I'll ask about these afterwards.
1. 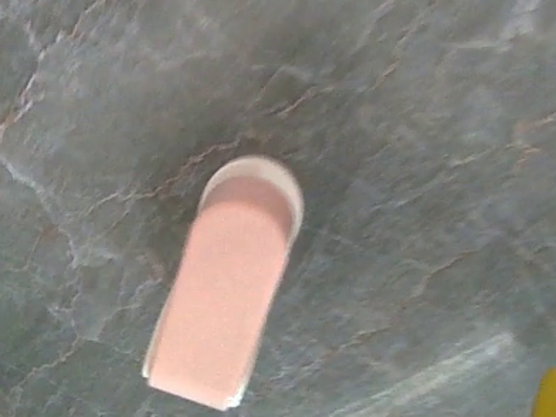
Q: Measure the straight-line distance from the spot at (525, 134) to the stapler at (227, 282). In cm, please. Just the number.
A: 9
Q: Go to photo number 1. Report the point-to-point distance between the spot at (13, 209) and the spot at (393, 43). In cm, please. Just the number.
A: 12
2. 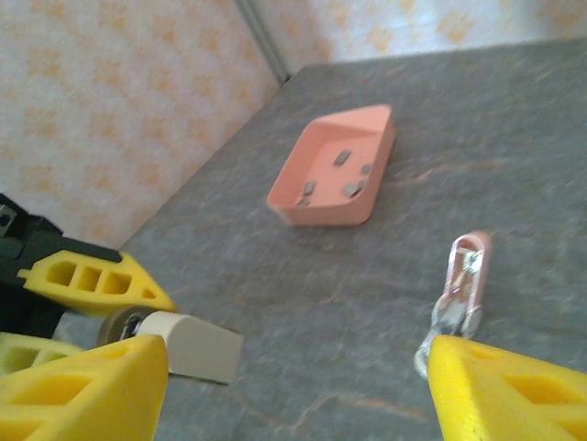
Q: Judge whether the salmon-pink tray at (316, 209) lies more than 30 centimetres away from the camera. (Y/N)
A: Y
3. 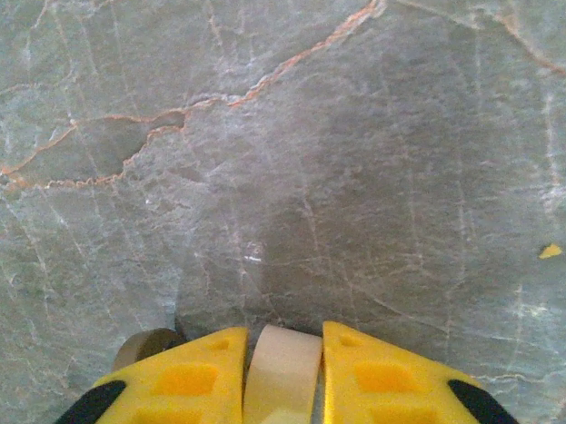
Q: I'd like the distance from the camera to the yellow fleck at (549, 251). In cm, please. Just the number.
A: 7
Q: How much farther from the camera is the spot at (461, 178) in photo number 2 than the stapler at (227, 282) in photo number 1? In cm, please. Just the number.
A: 27
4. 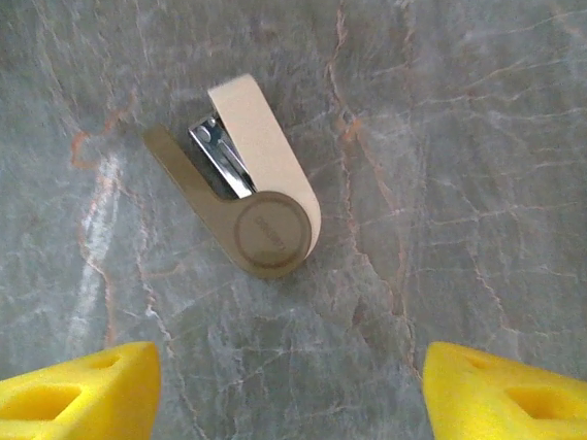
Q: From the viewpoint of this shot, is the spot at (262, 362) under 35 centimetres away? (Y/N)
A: Y
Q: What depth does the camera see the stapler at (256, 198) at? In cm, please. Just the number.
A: 12
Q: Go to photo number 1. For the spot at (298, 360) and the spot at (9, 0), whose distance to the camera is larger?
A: spot at (298, 360)
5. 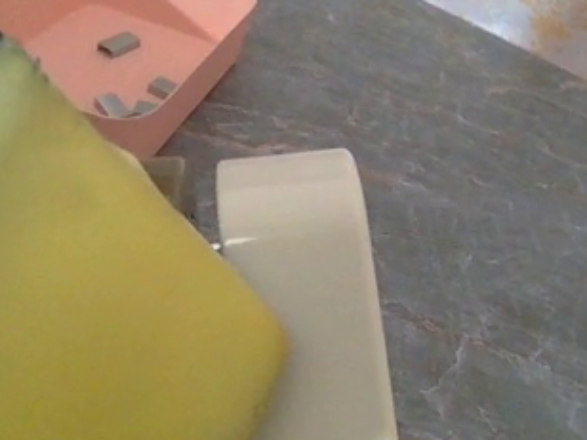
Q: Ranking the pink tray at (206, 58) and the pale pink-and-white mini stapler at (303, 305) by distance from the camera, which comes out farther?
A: pink tray
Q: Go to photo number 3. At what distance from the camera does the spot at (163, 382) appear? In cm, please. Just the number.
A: 7
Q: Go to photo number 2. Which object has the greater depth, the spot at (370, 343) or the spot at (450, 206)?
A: spot at (450, 206)
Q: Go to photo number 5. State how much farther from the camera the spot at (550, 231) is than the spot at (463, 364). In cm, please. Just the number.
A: 9
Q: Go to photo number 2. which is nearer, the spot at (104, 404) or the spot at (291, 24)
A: spot at (104, 404)
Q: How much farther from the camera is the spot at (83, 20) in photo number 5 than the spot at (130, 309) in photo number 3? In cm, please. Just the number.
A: 37
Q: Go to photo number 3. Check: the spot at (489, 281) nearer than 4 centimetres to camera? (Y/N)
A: N
